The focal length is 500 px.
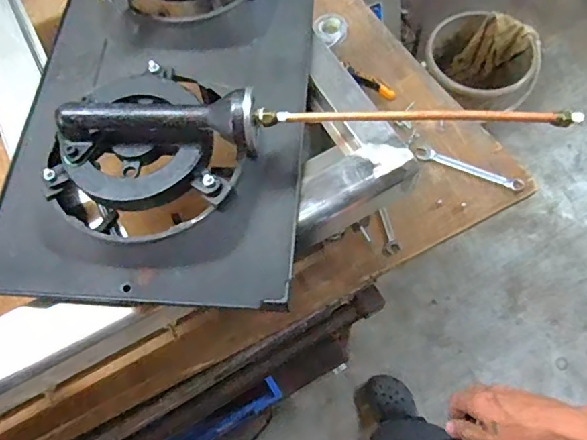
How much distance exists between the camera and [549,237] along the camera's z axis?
150.4cm

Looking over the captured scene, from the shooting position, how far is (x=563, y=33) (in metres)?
1.738

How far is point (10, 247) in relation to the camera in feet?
1.502

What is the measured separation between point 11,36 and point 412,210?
1.934 feet

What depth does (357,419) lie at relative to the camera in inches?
53.02

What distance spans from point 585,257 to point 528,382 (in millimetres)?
424

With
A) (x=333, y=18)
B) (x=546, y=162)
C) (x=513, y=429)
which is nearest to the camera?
(x=513, y=429)

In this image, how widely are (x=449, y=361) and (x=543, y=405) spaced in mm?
917

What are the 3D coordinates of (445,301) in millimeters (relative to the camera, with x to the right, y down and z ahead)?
(443, 238, 1449)

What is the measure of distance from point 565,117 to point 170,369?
0.577 metres

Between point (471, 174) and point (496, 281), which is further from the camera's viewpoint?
point (496, 281)

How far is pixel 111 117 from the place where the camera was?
0.421 meters

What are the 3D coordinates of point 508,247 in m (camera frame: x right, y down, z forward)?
(0.644, 0.084, 1.494)

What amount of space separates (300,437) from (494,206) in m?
0.850

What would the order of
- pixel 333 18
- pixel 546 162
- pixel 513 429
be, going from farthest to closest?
pixel 546 162, pixel 333 18, pixel 513 429

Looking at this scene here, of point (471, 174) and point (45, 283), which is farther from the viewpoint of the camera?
point (471, 174)

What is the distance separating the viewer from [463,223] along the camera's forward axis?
2.533ft

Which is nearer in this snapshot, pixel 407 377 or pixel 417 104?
pixel 417 104

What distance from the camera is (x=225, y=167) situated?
0.508m

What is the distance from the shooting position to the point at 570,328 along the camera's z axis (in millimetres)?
1390

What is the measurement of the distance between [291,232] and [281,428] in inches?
39.27

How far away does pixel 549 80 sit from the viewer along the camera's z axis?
1771mm

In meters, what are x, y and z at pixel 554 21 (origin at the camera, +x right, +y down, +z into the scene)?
(0.906, -0.687, 1.760)
